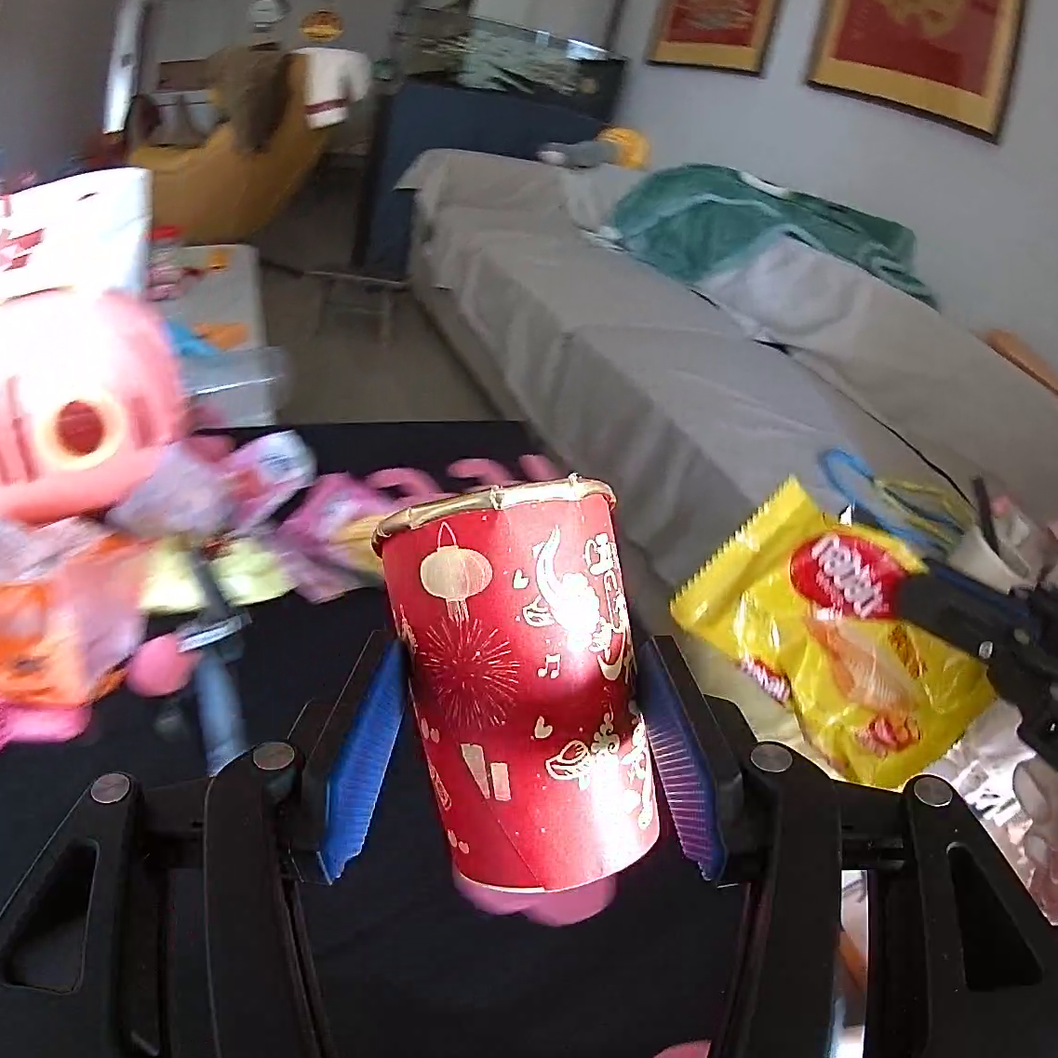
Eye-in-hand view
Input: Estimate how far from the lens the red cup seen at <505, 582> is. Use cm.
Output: About 10.3cm.
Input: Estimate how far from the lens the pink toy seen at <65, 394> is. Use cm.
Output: About 26.9cm.
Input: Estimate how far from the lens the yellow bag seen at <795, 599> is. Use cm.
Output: About 17.6cm.
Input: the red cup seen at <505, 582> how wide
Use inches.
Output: Looks like 1.8in.
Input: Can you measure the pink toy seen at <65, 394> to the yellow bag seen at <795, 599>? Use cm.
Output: Just about 39.9cm.
